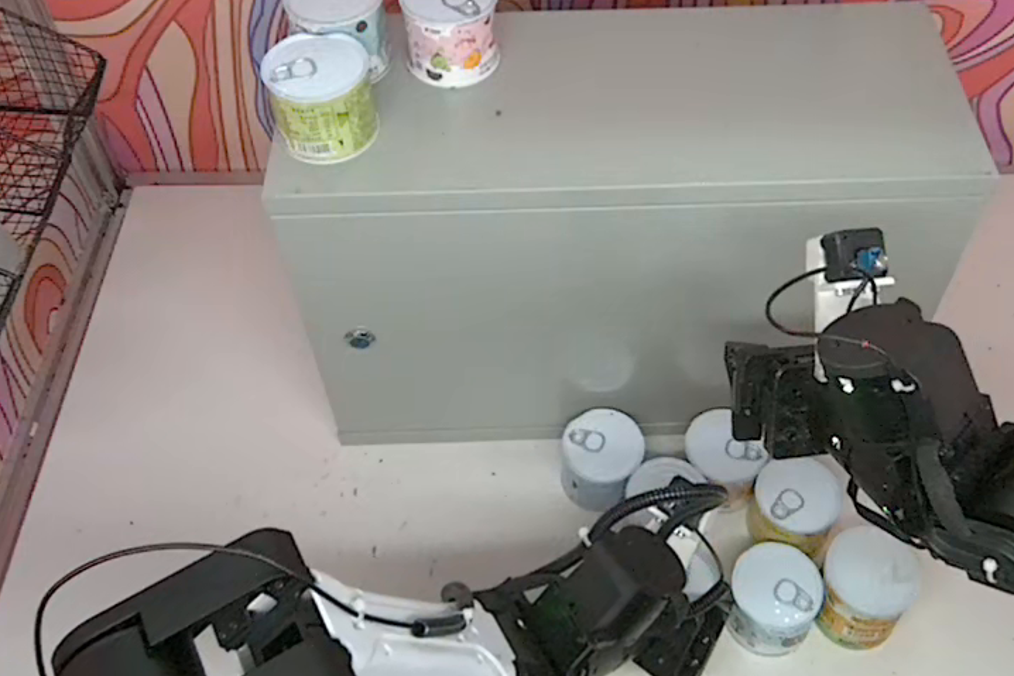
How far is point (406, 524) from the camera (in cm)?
95.2
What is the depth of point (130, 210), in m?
1.211
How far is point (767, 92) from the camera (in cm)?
81.4
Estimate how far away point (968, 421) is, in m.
0.532
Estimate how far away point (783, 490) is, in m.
0.909
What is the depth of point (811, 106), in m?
0.807
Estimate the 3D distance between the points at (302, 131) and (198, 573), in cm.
33.8
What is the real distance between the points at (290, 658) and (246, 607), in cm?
6.5
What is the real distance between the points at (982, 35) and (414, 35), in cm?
69.4
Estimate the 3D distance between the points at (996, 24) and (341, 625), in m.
0.970
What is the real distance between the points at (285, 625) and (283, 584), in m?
0.019
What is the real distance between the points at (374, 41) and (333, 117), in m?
0.094
